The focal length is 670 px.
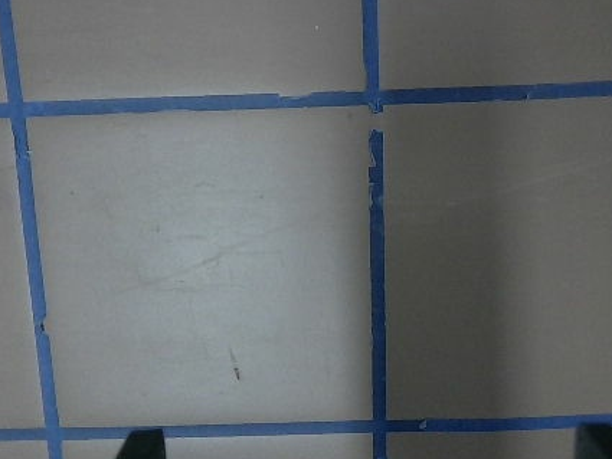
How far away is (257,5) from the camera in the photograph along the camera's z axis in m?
0.43

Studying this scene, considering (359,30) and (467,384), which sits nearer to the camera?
(359,30)

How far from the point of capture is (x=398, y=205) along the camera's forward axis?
1.505 ft

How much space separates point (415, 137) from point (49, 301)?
11.13 inches

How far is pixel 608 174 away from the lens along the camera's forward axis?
1.477ft

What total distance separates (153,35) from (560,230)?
0.31 m

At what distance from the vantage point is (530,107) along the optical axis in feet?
1.45

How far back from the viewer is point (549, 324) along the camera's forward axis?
0.48 m

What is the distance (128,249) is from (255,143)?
117 millimetres

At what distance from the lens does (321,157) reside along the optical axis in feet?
1.48

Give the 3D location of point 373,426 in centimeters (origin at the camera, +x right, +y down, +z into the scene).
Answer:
(5.0, 14.5, 49.9)

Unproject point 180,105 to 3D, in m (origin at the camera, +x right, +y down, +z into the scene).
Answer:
(-0.084, -0.083, 0.446)

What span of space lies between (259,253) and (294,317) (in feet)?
0.17

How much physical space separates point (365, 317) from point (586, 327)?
0.519 feet

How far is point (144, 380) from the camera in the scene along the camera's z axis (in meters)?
0.49

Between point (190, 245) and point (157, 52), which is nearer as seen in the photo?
point (157, 52)

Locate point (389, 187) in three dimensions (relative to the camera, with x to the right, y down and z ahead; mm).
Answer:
(57, -29, 456)

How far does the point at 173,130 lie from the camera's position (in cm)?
45.0

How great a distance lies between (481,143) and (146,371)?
0.29 m

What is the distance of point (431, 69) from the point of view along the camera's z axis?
43.6 centimetres

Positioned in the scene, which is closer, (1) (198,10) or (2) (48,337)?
(1) (198,10)
